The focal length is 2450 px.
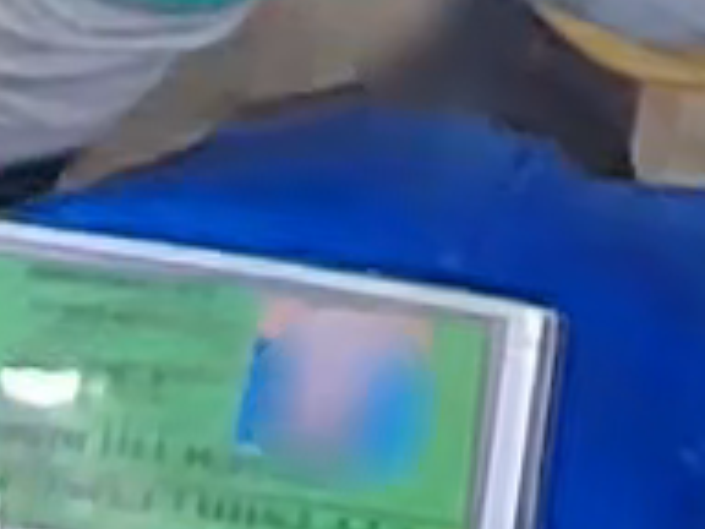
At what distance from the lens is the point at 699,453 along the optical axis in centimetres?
34.0

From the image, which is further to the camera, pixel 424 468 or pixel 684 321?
pixel 684 321

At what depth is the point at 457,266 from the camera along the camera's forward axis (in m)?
0.36

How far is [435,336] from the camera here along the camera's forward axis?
0.35 meters

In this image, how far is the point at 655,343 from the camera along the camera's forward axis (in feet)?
1.17

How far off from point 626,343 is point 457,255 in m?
0.03

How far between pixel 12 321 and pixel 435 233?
6.7cm

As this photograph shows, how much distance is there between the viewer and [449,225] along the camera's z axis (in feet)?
1.23

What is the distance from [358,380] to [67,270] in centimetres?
4.6

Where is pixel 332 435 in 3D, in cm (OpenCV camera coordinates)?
(-0.3, 2.3, 33.4)

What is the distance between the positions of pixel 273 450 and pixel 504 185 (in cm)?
8.1

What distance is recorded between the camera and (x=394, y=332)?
34.9 centimetres

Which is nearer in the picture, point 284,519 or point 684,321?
point 284,519

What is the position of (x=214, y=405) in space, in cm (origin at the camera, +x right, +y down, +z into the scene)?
(-1.9, 1.9, 33.6)

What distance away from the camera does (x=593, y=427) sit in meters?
0.34

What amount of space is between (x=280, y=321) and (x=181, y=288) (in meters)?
0.01

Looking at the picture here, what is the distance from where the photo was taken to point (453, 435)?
0.34 m

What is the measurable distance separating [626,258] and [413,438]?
0.06m

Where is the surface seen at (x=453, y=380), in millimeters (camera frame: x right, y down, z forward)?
(14, 16, 343)

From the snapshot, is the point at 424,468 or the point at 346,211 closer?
the point at 424,468

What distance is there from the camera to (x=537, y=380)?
0.35m
